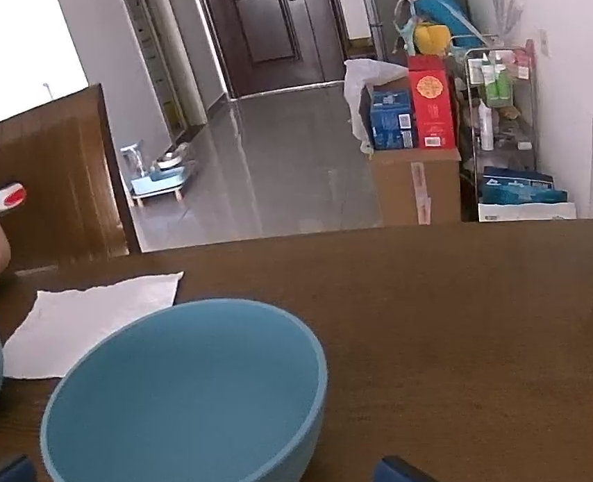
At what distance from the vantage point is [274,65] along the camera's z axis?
4747 millimetres

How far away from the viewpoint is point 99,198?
0.705 meters

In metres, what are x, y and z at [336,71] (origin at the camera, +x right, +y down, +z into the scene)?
(0.416, -1.608, 4.710)

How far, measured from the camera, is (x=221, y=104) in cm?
488.0

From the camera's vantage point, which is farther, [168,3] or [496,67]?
[168,3]

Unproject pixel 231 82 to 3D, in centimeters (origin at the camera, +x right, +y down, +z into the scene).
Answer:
(-58.1, -155.7, 485.5)

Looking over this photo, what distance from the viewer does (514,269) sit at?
41.3 cm

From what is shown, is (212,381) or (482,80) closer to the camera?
(212,381)

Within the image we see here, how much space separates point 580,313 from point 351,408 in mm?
196

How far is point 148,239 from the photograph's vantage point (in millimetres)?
2540

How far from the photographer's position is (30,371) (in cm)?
39.8

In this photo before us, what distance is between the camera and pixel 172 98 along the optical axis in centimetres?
401.5

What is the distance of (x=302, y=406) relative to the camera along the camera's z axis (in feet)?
0.868

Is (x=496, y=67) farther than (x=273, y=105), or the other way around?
(x=273, y=105)

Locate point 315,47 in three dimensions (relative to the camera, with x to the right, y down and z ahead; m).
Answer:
(0.232, -1.829, 4.630)

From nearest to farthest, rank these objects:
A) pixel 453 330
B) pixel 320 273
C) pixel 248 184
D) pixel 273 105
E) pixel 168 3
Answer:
1. pixel 453 330
2. pixel 320 273
3. pixel 248 184
4. pixel 168 3
5. pixel 273 105

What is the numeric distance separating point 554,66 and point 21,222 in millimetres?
1580

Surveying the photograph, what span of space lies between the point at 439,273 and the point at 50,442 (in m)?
0.325

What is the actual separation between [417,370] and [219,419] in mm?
136

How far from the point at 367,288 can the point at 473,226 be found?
0.142m

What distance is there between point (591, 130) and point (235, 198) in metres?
1.924

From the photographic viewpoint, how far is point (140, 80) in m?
3.269

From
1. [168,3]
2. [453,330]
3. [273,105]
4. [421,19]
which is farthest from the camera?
[273,105]
